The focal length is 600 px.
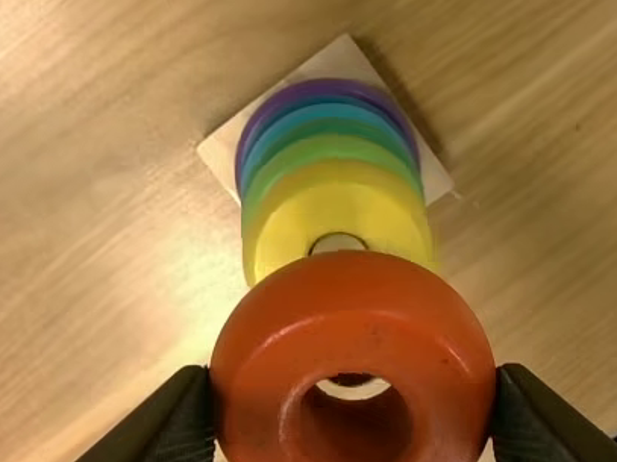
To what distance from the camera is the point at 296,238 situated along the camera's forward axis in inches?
5.89

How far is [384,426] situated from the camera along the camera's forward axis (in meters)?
0.097

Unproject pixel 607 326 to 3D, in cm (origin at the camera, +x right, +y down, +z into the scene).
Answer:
(15.7, 5.0, 30.7)

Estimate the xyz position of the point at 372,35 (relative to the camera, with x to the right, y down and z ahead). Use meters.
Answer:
(0.029, -0.090, 0.265)

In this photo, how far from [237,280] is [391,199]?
6.38 inches

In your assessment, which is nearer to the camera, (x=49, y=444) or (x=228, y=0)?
(x=228, y=0)

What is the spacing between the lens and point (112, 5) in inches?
10.28

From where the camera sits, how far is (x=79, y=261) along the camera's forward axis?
11.65 inches

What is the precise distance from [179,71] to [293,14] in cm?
5.8

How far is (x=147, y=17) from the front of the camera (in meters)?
0.263

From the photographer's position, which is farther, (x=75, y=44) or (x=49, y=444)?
(x=49, y=444)

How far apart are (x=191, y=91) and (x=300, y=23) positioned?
0.059 m

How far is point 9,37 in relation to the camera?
0.870 ft

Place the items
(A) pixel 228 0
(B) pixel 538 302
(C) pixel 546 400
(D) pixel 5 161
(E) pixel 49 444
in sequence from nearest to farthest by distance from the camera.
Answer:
(C) pixel 546 400 < (A) pixel 228 0 < (D) pixel 5 161 < (B) pixel 538 302 < (E) pixel 49 444

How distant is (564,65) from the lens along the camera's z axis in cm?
26.8

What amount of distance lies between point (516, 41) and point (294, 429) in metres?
0.234

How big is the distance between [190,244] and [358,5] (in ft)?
0.455

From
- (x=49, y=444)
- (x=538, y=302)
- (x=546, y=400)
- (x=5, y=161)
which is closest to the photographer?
(x=546, y=400)

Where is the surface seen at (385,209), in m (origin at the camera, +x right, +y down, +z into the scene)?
(0.020, -0.005, 0.149)

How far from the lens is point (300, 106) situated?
214 mm

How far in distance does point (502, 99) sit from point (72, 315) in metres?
0.236

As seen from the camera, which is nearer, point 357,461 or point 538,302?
point 357,461

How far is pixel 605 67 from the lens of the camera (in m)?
0.269
